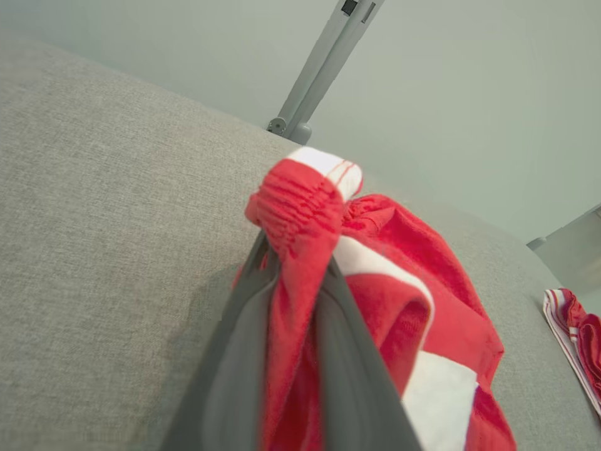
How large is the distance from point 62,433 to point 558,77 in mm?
951

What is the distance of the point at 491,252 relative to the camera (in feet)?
1.438

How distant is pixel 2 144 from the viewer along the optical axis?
16.4 cm

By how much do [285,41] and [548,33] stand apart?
0.519 metres

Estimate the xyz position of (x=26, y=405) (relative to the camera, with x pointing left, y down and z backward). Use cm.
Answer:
(10.6, 7.0, -10.9)

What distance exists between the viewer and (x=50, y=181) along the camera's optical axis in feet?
0.546

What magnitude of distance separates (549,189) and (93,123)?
3.783ft

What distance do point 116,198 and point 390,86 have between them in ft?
2.020

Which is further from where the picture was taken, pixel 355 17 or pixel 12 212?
pixel 355 17

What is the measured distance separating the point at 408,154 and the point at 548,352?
54.4 centimetres

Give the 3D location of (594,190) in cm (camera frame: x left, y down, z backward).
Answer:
(-90.7, -10.9, -95.9)

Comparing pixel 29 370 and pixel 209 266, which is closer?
pixel 29 370

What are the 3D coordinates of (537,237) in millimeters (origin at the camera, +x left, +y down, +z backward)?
(-848, 43, -1128)

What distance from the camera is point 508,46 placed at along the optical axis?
1.985 feet

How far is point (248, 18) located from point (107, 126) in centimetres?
40.9

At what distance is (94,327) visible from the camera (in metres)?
0.136

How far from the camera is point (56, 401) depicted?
0.115 m

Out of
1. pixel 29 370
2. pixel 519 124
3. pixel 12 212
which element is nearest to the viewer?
pixel 29 370

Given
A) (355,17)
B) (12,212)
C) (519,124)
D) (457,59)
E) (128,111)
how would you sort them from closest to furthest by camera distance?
(12,212), (128,111), (355,17), (457,59), (519,124)

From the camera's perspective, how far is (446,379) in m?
0.142

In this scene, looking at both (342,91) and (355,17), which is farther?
(342,91)

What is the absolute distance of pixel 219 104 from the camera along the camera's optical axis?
2.014ft

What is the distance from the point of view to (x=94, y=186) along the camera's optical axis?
17.9 centimetres
